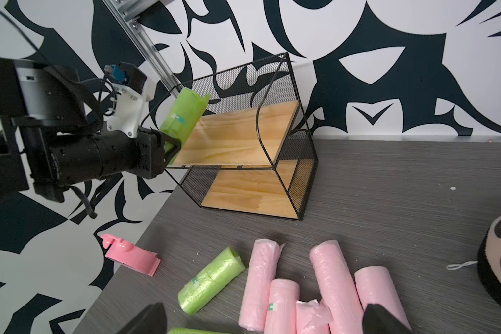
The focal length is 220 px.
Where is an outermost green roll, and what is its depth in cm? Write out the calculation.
Pixel: (225, 266)
Endpoints: (181, 307), (238, 255)
Size in pixels = √((238 − 181)² + (307 − 255)²) = 77 px
Real size ≈ 14.0 cm
Distance = focal length × real size ÷ size in pixels = 220 × 14.0 ÷ 77 = 40.0 cm
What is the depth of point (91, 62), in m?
0.574
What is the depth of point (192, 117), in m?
0.439
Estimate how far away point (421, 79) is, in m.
0.417
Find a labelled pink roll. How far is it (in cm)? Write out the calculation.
Pixel: (336, 283)
Endpoints: (323, 300), (356, 290)
Size in pixels = √((356 − 323)² + (300 − 290)²) = 34 px
Real size ≈ 5.0 cm
Distance = focal length × real size ÷ size in pixels = 220 × 5.0 ÷ 34 = 32.4 cm
